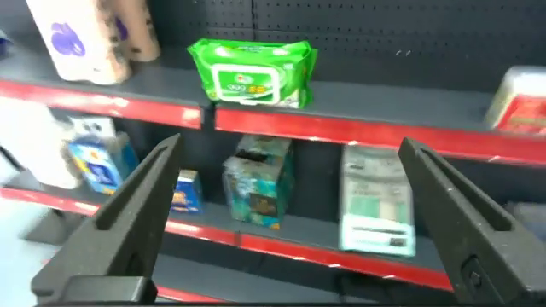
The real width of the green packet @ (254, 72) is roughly 4.1 in.
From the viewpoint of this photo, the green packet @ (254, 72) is 17.5 in away.
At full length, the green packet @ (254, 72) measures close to 7.4 in.
